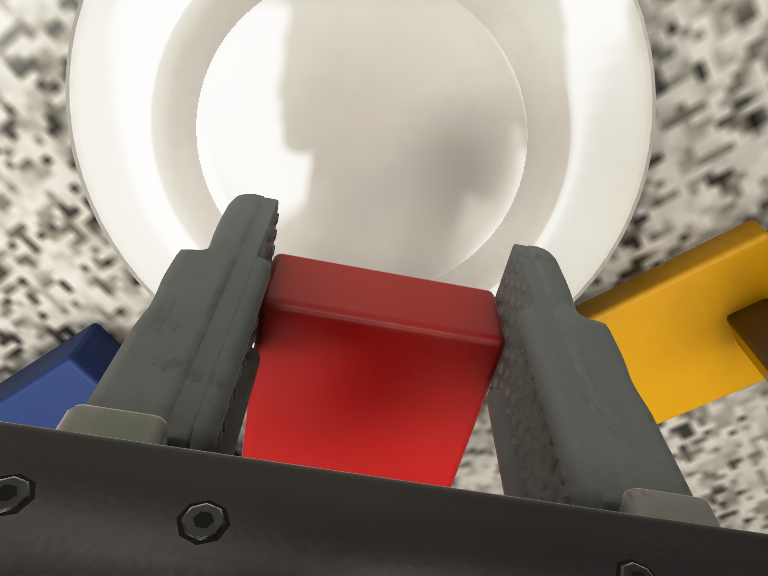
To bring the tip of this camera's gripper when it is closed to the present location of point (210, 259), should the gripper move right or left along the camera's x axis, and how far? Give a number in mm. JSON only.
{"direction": "left", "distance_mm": 32}

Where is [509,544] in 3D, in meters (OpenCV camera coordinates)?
(0.013, 0.026, 0.063)

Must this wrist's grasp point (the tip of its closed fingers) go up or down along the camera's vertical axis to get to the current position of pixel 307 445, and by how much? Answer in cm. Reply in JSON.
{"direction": "down", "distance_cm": 4.3}

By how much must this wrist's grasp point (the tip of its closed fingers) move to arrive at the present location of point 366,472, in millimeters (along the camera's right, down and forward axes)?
(-5, 51, 6)

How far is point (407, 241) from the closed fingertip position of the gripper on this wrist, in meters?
0.06

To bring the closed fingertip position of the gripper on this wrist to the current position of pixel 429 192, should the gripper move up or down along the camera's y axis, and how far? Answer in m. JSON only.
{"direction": "up", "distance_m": 0.026}

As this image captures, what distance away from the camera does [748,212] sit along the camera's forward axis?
0.680 feet

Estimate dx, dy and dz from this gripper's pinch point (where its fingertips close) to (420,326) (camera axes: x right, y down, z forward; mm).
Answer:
(7, 13, -17)

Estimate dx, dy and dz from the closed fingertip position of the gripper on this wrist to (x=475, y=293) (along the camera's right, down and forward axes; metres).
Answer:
(0.021, 0.005, -0.002)

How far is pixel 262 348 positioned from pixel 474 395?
5.0cm

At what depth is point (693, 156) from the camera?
7.78 inches

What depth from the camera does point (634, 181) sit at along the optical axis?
18.8 centimetres

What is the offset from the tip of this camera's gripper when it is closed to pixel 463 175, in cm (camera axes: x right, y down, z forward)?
(2.4, -3.1, 4.3)

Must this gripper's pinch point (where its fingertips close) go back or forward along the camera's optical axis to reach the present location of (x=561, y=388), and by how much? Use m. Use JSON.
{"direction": "back", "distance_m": 0.049}

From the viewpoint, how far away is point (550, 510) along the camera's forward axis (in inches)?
2.68

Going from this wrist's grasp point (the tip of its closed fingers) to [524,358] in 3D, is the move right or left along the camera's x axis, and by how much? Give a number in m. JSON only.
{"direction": "right", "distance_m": 0.028}

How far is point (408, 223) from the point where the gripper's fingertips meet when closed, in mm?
55

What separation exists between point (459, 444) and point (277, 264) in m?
0.06

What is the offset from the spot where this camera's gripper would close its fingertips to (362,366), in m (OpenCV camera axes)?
(-0.006, 0.022, -0.012)

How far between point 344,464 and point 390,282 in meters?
0.05
